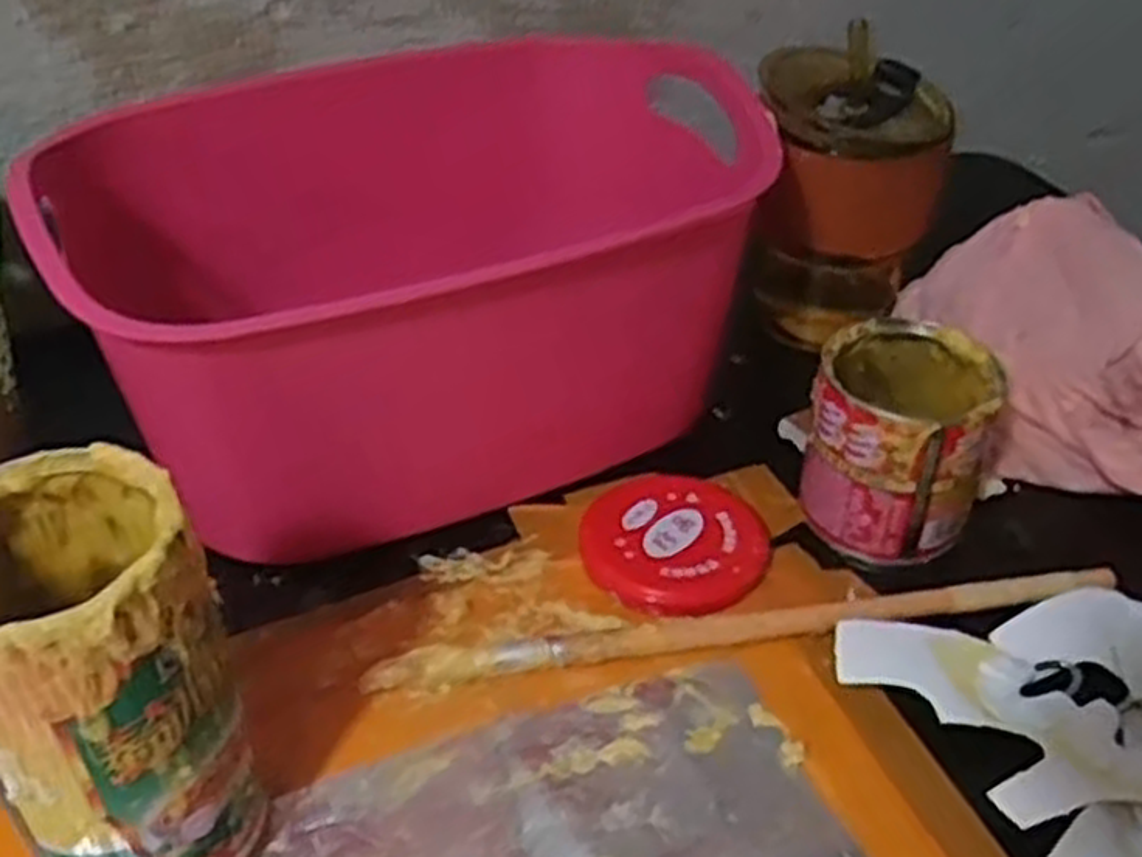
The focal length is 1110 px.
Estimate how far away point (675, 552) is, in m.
0.415
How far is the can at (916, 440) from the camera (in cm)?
42.0
